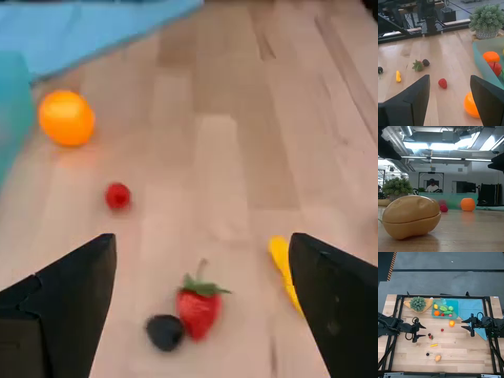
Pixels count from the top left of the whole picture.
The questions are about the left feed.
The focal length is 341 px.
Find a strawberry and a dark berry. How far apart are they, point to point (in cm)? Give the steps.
Strawberry: pixel (196, 308), depth ≈ 23.1 cm
Dark berry: pixel (163, 331), depth ≈ 23.2 cm
Gap in the image plane ≈ 2.8 cm
Depth gap = 23.2 - 23.1 = 0.1 cm
Distance = √(gap in the image plane² + depth gap²) = √(2.8² + 0.1²) = 2.8 cm
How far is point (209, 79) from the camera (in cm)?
43.6
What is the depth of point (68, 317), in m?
0.07
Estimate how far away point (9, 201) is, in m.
0.32
